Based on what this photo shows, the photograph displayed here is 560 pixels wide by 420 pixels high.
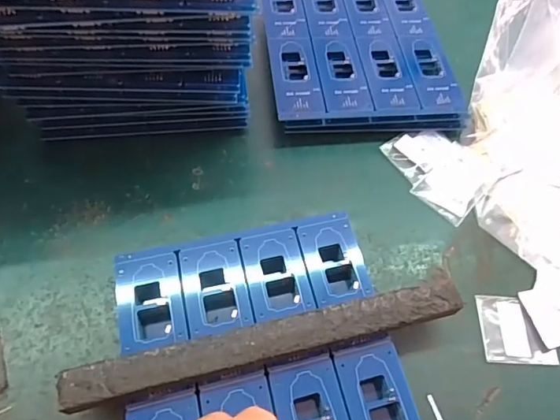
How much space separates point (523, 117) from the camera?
0.365 m

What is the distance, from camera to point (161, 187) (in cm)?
36.1

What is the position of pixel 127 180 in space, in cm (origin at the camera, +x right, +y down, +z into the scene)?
(-11.8, -2.3, 36.2)

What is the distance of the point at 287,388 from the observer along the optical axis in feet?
0.905

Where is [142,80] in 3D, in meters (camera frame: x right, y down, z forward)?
(-0.098, -0.092, 0.331)

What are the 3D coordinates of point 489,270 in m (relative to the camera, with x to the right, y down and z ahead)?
(0.158, 0.046, 0.340)

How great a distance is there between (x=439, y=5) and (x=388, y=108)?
0.217 metres

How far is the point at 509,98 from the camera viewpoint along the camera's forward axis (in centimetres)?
37.6

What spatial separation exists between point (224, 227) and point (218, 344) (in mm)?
100

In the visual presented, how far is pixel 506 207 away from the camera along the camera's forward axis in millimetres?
360

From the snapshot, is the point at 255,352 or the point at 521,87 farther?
the point at 521,87

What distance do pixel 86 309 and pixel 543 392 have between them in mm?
307

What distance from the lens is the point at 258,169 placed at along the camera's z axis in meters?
0.374

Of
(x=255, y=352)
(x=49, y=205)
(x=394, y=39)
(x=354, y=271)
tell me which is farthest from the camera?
(x=394, y=39)

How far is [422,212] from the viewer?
0.361 meters

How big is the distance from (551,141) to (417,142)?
103 millimetres

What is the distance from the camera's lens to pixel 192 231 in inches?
13.45

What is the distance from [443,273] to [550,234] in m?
0.097

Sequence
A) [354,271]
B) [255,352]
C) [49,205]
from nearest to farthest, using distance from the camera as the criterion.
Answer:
[255,352]
[354,271]
[49,205]

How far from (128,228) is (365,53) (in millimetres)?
254

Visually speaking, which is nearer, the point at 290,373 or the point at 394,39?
the point at 290,373

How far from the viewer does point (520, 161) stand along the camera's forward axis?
360 mm

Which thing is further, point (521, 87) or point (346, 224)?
point (521, 87)
